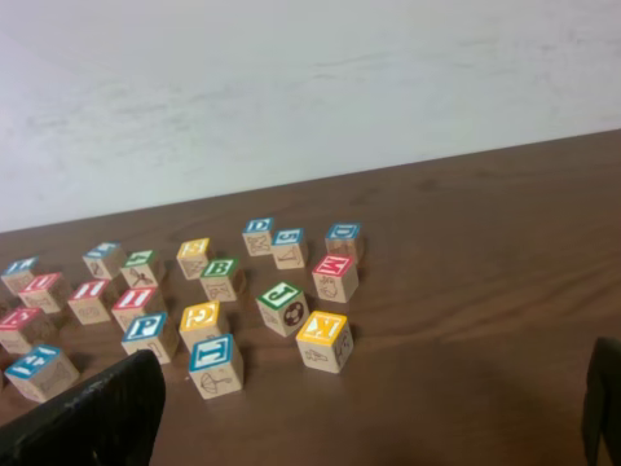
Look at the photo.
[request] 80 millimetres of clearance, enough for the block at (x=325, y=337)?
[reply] yes
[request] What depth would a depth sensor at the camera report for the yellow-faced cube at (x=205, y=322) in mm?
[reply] 333 millimetres
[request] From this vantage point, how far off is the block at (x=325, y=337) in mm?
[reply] 300 millimetres
